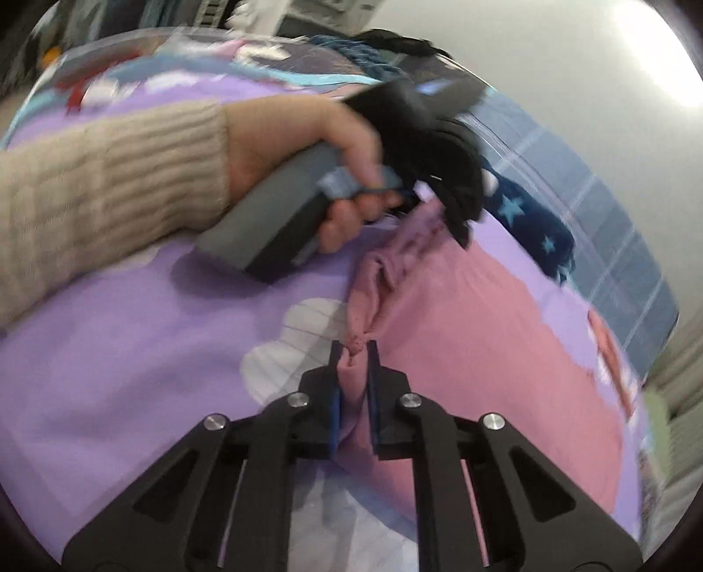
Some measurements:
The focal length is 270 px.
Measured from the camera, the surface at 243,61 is 41.3 cm away.
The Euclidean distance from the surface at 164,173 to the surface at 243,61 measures 55.2 cm.
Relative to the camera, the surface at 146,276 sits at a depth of 10.2 cm.
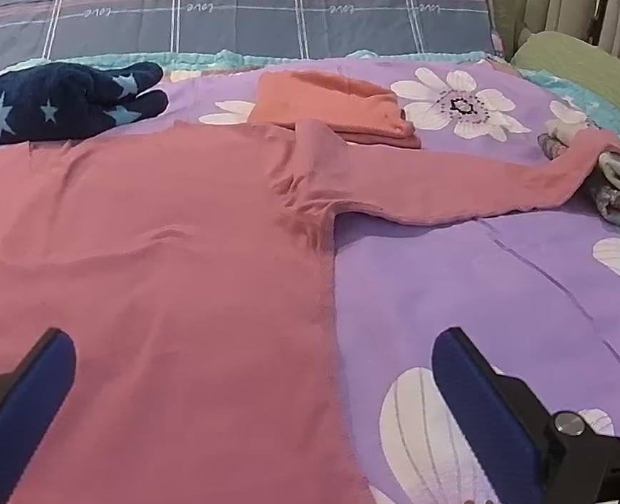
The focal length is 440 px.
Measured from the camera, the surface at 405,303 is 27.8 cm away.
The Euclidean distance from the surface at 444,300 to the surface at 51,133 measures 43.4 cm.
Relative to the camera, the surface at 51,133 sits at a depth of 41.5 cm.
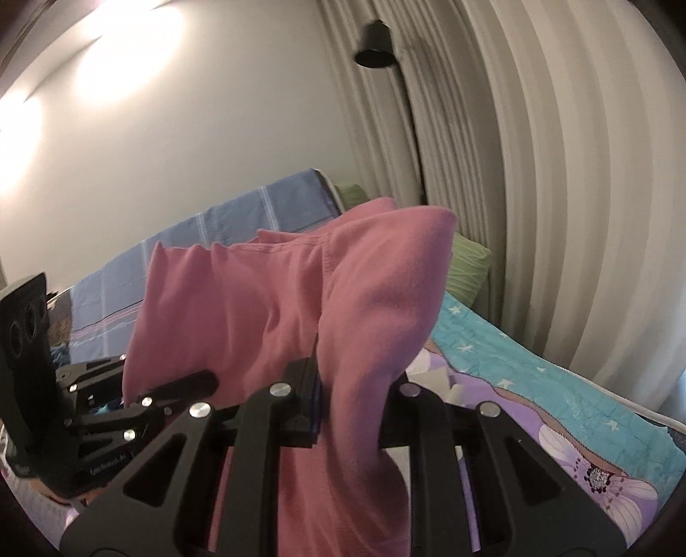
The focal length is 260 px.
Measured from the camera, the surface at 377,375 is 7.2 cm away.
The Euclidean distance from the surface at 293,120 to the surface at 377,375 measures 140.9 cm.
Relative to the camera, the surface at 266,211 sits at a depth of 107.6 cm.
